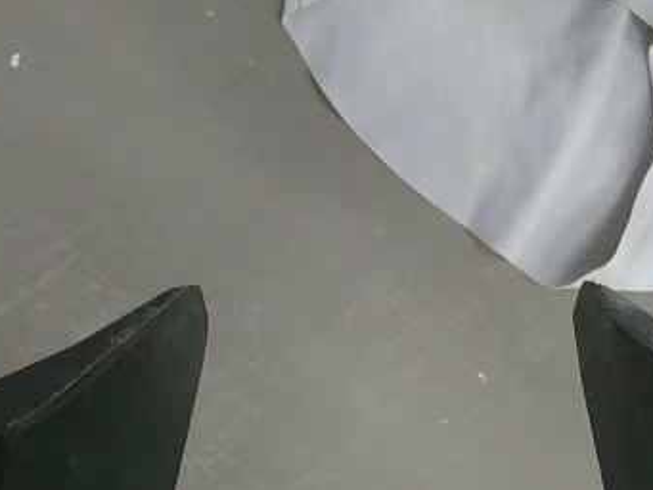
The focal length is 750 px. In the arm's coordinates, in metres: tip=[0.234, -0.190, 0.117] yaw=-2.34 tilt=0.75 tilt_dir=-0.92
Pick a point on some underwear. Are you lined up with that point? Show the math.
Underwear: at (642, 2)
Spot straight below the gripper: (347, 228)
Gap right in the picture ≈ 0.100 m
Gap up in the picture ≈ 0.075 m
Picture right, in the arm's axes = (cos(yaw), sin(yaw)) = (cos(-2.34), sin(-2.34)) = (-0.696, -0.718)
Picture up, in the arm's axes = (-sin(yaw), cos(yaw)) = (0.718, -0.696)
Move = gap right · picture right + gap up · picture up = 0.100 · (-0.696, -0.718) + 0.075 · (0.718, -0.696) = (-0.016, -0.124) m
Target = tip + move = (0.234, -0.190) + (-0.016, -0.124) = (0.218, -0.314) m
Distance to move = √((-0.016)² + (-0.124)²) = 0.125 m
Lined up (within 0.02 m)? 0.125 ≥ 0.02, so no
